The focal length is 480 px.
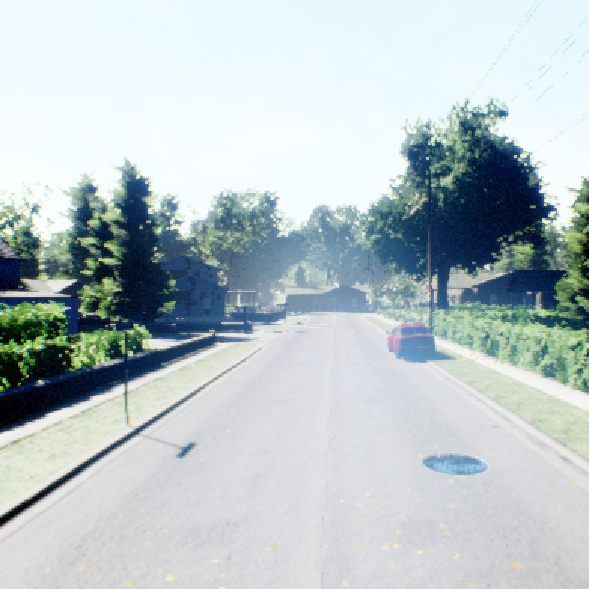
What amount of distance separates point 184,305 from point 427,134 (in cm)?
3876

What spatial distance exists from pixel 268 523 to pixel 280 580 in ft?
4.44

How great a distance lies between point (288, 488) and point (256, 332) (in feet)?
122

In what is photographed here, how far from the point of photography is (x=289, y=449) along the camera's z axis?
31.4 ft

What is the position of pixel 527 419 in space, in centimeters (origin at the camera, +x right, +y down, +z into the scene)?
(550, 294, 1078)

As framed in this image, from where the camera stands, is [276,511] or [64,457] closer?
[276,511]

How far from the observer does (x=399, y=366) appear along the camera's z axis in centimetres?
2071

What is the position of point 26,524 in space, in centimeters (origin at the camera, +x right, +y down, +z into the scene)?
(-358, 312, 679)

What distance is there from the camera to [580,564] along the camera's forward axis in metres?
5.03

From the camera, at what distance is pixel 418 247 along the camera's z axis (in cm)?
5553

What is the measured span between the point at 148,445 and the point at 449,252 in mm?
43654

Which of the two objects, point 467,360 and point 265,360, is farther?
point 265,360

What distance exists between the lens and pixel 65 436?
35.5ft

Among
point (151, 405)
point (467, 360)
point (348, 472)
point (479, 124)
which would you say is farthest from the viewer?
point (479, 124)

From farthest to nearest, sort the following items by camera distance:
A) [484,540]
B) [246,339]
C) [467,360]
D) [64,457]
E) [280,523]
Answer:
[246,339]
[467,360]
[64,457]
[280,523]
[484,540]

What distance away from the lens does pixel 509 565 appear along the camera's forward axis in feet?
16.6

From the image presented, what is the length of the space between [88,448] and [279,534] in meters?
5.39

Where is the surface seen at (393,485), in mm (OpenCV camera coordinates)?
(1604, 3048, 7478)

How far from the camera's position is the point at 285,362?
23.2 metres

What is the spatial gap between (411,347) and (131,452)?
15463 millimetres

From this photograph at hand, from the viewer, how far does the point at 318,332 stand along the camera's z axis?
4405cm

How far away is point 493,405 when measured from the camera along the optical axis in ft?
40.8
